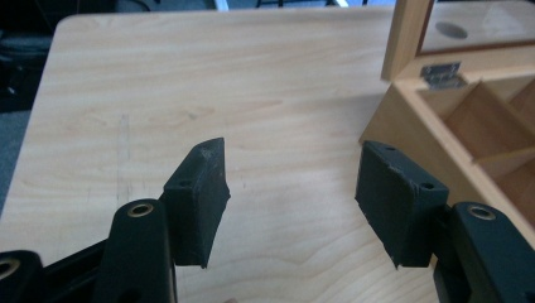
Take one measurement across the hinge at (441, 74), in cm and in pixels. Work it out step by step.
Physical span ≈ 2.0 cm
Edge pixels: (441, 65), (443, 89)
Span in the image = √((443 - 441)² + (89 - 65)²) = 24 px
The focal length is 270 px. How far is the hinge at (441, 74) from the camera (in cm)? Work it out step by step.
Distance = focal length · physical span / span in the image = 270 · 2.0 / 24 = 22.5 cm
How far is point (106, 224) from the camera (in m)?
0.199
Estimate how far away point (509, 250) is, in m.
0.055
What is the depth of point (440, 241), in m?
0.071
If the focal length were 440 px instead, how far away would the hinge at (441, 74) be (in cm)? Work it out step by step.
Distance = focal length · physical span / span in the image = 440 · 2.0 / 24 = 36.7 cm
